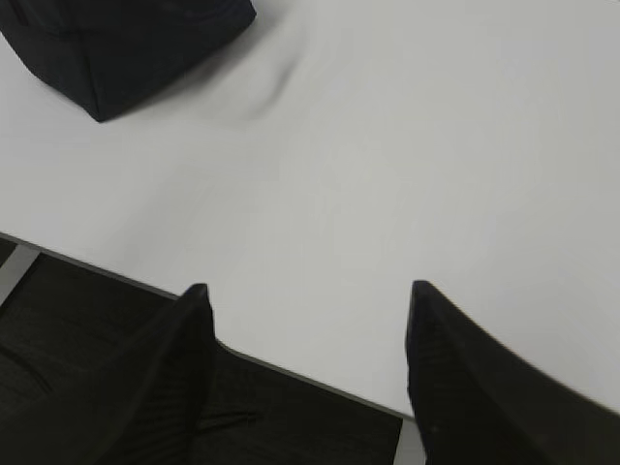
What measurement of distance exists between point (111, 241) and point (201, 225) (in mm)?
74

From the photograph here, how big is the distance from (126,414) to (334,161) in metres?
0.403

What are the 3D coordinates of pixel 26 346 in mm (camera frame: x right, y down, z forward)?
(-587, 270, 985)

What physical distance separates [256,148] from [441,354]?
392 mm

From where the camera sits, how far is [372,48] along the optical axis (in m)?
0.546

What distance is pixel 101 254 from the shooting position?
0.398 meters

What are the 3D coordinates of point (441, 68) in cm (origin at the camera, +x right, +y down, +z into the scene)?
(14.4, -16.4, 53.3)

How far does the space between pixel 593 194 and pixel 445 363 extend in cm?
43.3

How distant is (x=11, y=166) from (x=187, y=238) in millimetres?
186

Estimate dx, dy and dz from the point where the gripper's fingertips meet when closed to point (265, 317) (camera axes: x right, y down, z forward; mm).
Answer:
(-35, 55, 254)

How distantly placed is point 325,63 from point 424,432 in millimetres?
479

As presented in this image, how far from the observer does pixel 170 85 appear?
0.504m

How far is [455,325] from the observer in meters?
0.094

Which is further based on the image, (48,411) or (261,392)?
(261,392)

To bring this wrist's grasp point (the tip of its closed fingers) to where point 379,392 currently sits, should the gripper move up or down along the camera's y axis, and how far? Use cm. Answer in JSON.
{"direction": "down", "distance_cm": 10.4}

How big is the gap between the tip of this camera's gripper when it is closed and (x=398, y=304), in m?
0.277

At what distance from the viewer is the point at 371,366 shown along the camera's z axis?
0.358 m

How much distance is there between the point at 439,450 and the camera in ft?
0.313

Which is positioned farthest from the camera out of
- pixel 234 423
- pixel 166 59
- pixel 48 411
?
pixel 234 423

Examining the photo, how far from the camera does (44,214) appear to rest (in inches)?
16.39

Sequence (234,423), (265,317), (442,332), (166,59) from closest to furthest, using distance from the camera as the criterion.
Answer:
(442,332) → (265,317) → (166,59) → (234,423)

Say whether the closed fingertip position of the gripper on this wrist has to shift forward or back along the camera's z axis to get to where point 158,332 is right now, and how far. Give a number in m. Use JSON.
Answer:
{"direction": "back", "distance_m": 0.029}

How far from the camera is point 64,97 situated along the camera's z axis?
48.9 centimetres

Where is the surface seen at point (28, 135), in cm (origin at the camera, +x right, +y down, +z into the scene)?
(-27.3, -7.7, 46.2)

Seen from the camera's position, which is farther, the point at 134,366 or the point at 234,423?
the point at 234,423

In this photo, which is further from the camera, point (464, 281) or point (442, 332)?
point (464, 281)

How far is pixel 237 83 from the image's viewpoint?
1.674ft
